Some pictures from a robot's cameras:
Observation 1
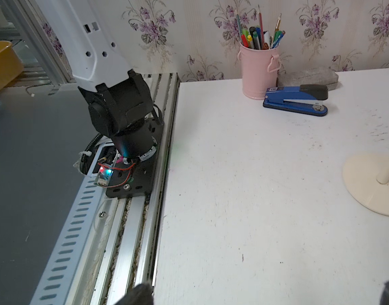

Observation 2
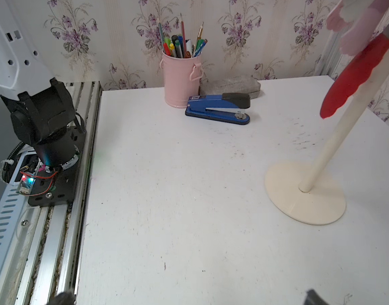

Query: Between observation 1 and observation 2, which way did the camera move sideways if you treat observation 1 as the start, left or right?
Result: right
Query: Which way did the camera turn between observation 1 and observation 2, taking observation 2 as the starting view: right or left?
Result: left
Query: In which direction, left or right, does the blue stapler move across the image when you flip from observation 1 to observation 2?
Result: left
